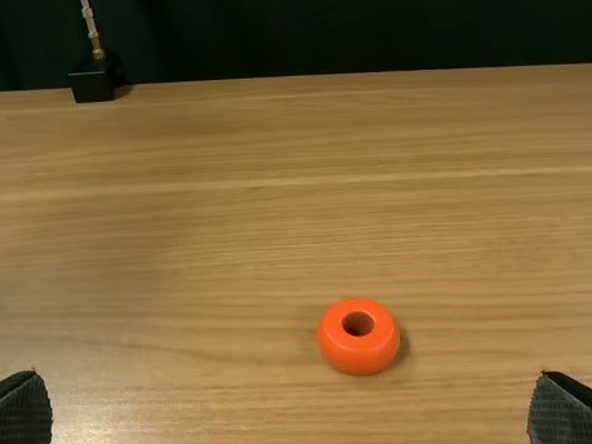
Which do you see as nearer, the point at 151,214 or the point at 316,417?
the point at 316,417

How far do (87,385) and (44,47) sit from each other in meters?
0.593

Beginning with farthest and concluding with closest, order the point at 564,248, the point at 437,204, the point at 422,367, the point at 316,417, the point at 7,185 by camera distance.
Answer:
the point at 7,185 → the point at 437,204 → the point at 564,248 → the point at 422,367 → the point at 316,417

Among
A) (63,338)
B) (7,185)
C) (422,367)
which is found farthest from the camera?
(7,185)

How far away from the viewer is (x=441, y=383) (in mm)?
260

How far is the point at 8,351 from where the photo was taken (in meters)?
0.287

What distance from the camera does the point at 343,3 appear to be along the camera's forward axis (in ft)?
2.144

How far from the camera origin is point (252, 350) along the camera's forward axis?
0.922 feet

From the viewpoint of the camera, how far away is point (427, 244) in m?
0.347

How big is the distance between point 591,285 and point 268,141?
290mm

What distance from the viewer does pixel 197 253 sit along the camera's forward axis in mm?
349

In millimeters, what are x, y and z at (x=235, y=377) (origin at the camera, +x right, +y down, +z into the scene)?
(-32, 83, 267)

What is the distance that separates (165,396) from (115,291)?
93 mm

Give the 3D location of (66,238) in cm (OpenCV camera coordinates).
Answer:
(-17.1, 1.2, 36.9)

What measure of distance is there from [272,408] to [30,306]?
175 mm

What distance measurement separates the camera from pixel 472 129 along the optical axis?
1.564ft

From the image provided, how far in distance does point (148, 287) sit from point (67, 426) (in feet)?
0.326

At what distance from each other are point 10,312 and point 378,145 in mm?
321

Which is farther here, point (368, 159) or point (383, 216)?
point (368, 159)

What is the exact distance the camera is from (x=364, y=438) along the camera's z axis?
0.780ft

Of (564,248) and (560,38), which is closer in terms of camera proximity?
(564,248)

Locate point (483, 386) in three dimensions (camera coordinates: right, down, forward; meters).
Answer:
(0.096, 0.084, 0.258)

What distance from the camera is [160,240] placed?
1.191 ft
